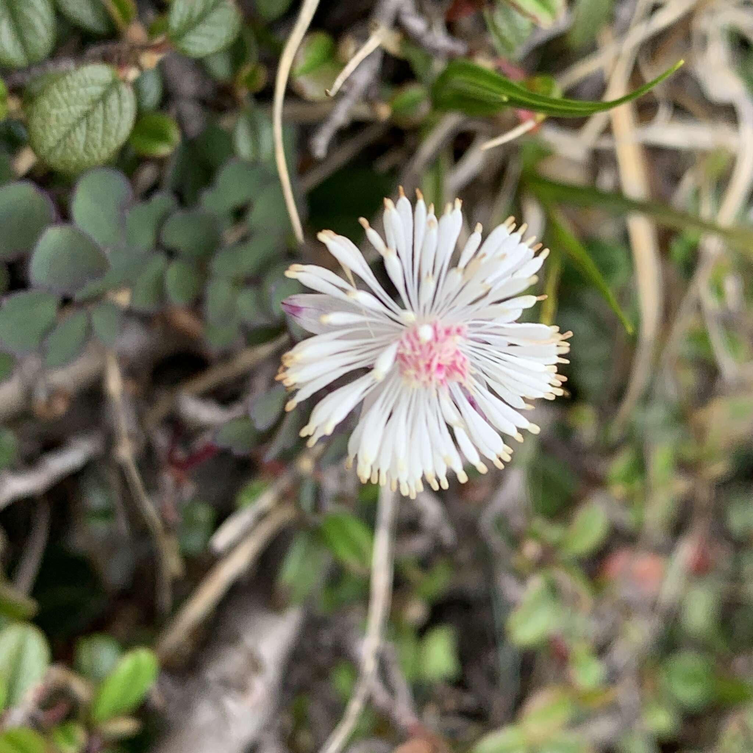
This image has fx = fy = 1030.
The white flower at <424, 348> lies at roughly 54 millimeters from the camera.
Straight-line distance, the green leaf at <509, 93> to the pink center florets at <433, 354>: 16 millimeters.
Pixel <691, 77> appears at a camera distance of 84 millimeters.
